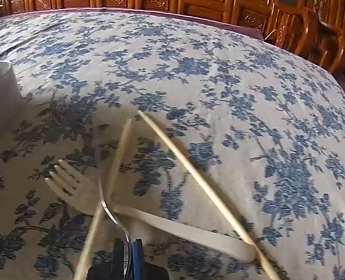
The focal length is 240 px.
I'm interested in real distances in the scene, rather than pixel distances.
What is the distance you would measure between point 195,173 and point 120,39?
31.6cm

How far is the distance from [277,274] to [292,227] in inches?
1.82

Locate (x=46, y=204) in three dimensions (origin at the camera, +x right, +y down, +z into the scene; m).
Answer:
(-0.089, 0.044, 0.145)

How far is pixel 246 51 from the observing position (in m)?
0.44

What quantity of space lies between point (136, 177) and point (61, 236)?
0.07 meters

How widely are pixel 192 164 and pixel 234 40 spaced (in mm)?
397

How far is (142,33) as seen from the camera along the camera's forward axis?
1.406 ft

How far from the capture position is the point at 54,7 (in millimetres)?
1138

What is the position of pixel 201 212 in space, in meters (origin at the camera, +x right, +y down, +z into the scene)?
(0.021, 0.050, 0.162)

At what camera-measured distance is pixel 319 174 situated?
216mm

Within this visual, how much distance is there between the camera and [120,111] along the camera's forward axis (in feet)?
0.76

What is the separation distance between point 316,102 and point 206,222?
0.32 metres

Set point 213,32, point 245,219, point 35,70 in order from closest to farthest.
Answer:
point 245,219 < point 35,70 < point 213,32

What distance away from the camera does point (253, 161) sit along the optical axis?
0.689 feet

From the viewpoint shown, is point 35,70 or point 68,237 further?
point 35,70

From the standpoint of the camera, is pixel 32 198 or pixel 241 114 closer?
pixel 32 198

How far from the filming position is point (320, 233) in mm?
164

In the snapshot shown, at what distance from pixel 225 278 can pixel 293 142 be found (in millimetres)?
177

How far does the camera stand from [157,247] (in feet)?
0.45

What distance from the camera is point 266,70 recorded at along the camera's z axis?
385 mm

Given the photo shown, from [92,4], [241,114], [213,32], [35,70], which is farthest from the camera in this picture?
[92,4]

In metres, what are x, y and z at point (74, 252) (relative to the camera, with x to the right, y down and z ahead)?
(-0.060, 0.069, 0.125)

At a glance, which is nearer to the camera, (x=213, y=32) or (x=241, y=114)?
(x=241, y=114)
